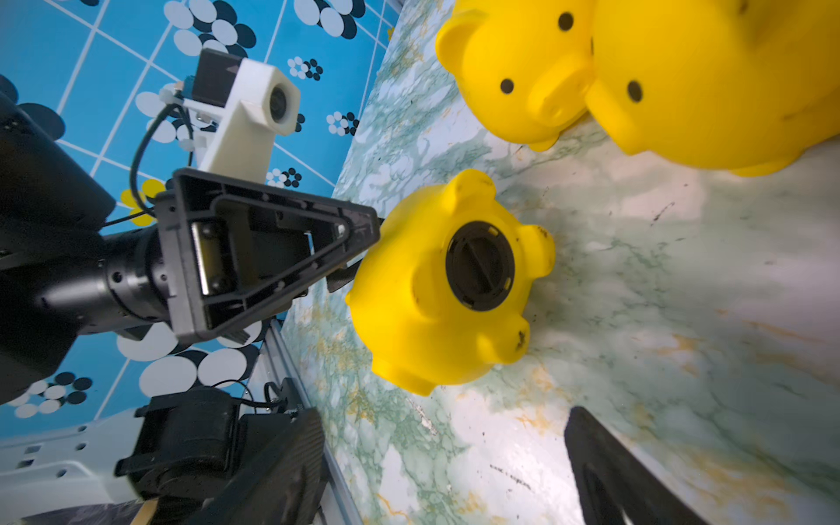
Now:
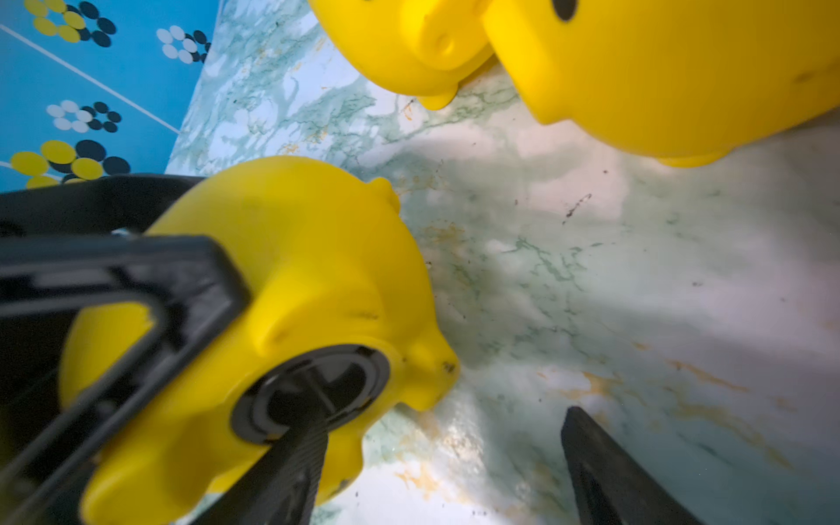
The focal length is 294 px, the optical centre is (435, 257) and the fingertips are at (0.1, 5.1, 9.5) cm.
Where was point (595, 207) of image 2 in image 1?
[678, 211]
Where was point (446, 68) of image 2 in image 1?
[554, 125]
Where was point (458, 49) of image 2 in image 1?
[564, 113]
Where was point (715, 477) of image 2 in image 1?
[790, 407]
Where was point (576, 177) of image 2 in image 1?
[661, 191]
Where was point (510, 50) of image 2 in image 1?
[601, 111]
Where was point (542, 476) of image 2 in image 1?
[639, 414]
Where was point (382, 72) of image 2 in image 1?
[507, 132]
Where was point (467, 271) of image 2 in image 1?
[570, 266]
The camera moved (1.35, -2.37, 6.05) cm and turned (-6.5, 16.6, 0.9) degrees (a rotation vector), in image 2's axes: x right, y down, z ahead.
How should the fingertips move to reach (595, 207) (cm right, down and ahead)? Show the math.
Match in image 1: (678, 211)
Lens distortion: small
Corrected for the turn = (678, 211) rotated by (6.5, -16.6, -0.9) degrees = (562, 184)
Shift in x = 562 - 595 = -33 px
Pixels from centre = 562 - 435 = 127 px
Depth = (focal length * move right - pixels from centre * move ahead) / shift = (294 * 1.35 - 127 * 6.05) / (-33) = (396.9 - 768.35) / (-33) = -371.45 / (-33) = 11.3 cm
Right of the camera = (x - centre x) * depth / focal length = (595 - 435) * 11.3 / 294 = 6.1 cm
Down from the camera = (y - centre y) * depth / focal length = (207 - 257) * 11.3 / 294 = -1.9 cm
Offset = (right, down, depth) - fingertips = (6.1, -1.9, 11.3) - (0.1, 5.1, 9.5) = (6.0, -7.0, 1.8) cm
Would the fingertips close on that exact spot? no
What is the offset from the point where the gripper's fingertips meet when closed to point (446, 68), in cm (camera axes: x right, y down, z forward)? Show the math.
Match in image 1: (554, 125)
Lens distortion: small
Corrected for the turn = (554, 125) rotated by (6.5, -16.6, -0.9) degrees = (465, 93)
Shift in y = 93 - 68 = 25 px
Pixels from centre = 93 - 257 = -164 px
Depth = (focal length * move down - pixels from centre * move ahead) / shift = (294 * (-2.37) - (-164) * 6.05) / 25 = (-696.78 - (-992.2)) / 25 = 295.42 / 25 = 11.8 cm
Right of the camera ~ 0.4 cm
Down from the camera ~ -7.1 cm
Offset = (right, down, depth) - fingertips = (0.4, -7.1, 11.8) - (0.1, 5.1, 9.5) = (0.3, -12.2, 2.3) cm
Would the fingertips close on that exact spot? no
